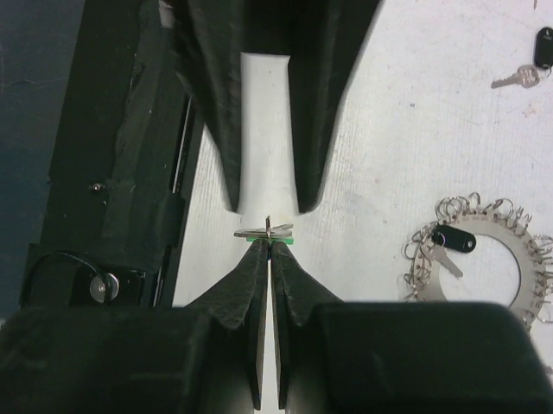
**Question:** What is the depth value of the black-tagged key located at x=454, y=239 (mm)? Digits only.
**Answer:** 347

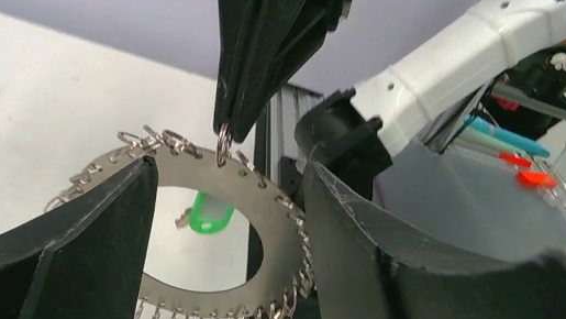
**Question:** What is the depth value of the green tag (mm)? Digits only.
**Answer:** 222

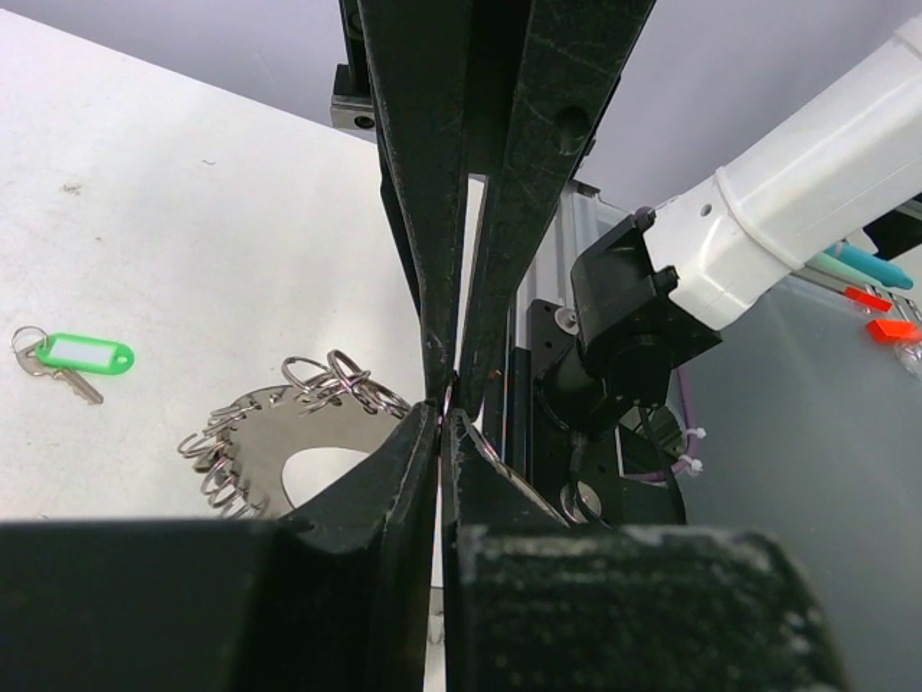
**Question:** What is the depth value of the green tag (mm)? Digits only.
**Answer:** 321

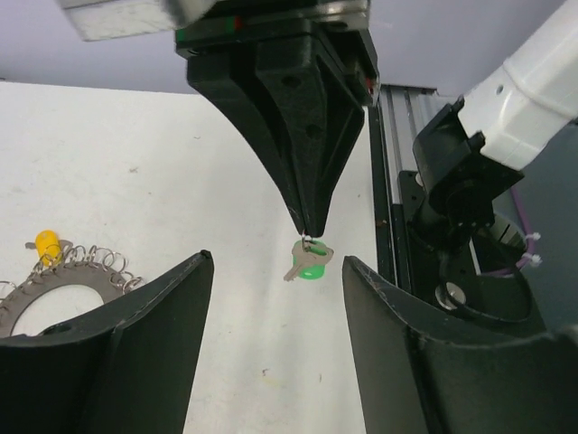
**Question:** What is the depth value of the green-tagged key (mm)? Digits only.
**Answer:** 220

